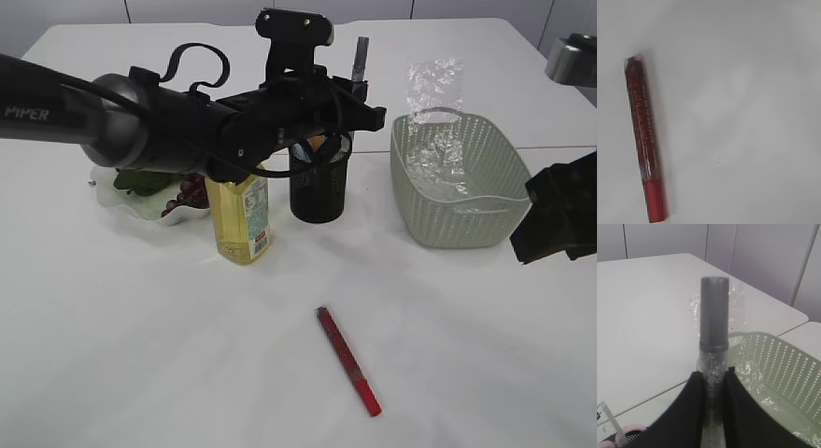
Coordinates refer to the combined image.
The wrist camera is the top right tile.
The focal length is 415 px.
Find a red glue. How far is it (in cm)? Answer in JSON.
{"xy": [645, 148], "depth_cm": 31.8}
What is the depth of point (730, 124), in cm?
31.9
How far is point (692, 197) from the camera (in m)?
0.33
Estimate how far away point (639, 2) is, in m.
0.33
